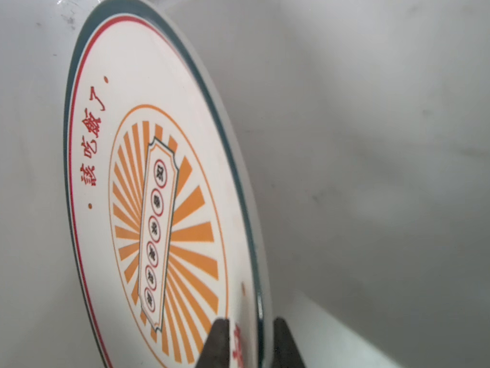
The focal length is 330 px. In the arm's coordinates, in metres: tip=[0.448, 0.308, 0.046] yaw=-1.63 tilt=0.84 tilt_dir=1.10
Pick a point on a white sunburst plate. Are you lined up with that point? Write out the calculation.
White sunburst plate: at (168, 241)
Going straight down, the gripper lands at: (244, 334)
Offset right in the image ~ -0.055 m
Offset up in the image ~ 0.008 m
Image right, in the arm's axes = (cos(yaw), sin(yaw)) = (cos(-1.63), sin(-1.63)) = (-0.059, -0.998)
Image up, in the arm's axes = (-sin(yaw), cos(yaw)) = (0.998, -0.059)
Move = offset right * image right + offset up * image up = -0.055 * (-0.059, -0.998) + 0.008 * (0.998, -0.059) = (0.011, 0.054) m
Target = tip + move = (0.448, 0.308) + (0.011, 0.054) = (0.459, 0.362) m
Length of the move = sqrt(0.011**2 + 0.054**2) = 0.055 m
Lined up (within 0.02 m)? 0.055 >= 0.02, so no
